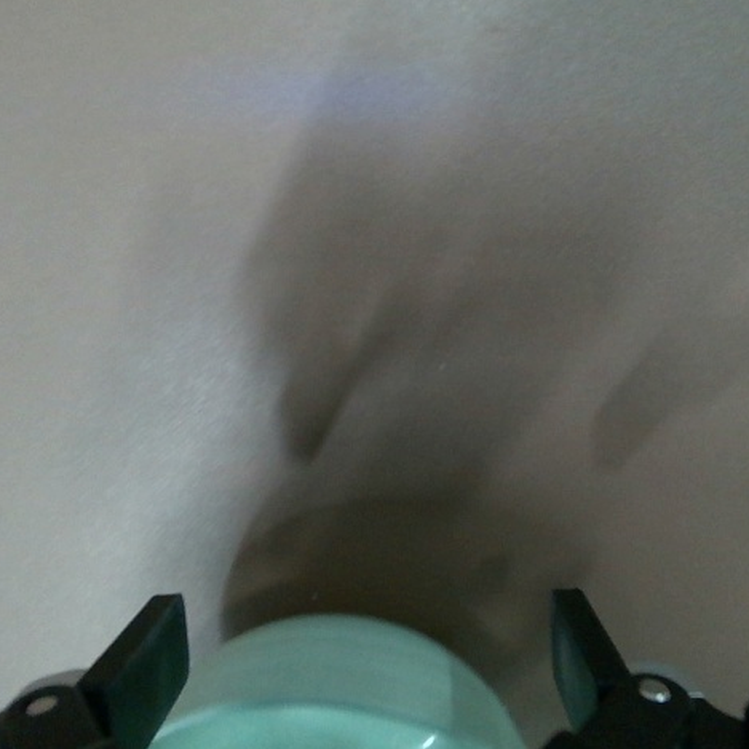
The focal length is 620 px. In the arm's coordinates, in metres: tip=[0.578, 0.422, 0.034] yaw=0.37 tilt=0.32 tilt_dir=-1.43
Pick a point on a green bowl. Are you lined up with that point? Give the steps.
Green bowl: at (336, 684)
Where the gripper would land: (386, 509)
Offset right in the picture ≈ -0.009 m
Offset up in the picture ≈ -0.017 m
Picture right, in the arm's axes = (cos(yaw), sin(yaw)) = (cos(0.37), sin(0.37)) = (0.932, 0.362)
Picture up, in the arm's axes = (-sin(yaw), cos(yaw)) = (-0.362, 0.932)
Move = offset right × picture right + offset up × picture up = -0.009 × (0.932, 0.362) + (-0.017) × (-0.362, 0.932) = (-0.002, -0.019) m
Target = tip + move = (0.578, 0.422) + (-0.002, -0.019) = (0.576, 0.403) m
Length of the move = √((-0.002)² + (-0.019)²) = 0.019 m
Lined up (within 0.02 m)? 0.019 < 0.02, so yes
